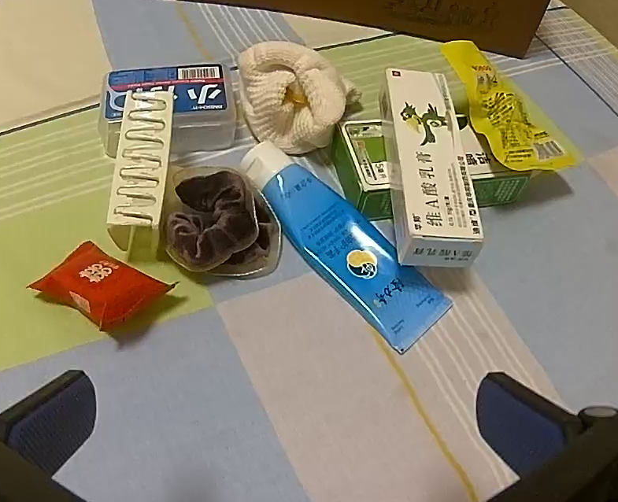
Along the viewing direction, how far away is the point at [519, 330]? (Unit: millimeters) Approx. 317 millimeters.
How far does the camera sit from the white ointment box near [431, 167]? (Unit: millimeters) Approx. 299 millimeters.
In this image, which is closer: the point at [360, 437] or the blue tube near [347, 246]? The point at [360, 437].
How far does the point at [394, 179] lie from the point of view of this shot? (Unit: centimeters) Approx. 31.1 centimeters.
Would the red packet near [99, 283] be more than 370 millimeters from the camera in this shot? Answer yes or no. No.
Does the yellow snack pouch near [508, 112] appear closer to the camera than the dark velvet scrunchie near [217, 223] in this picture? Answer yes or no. No.
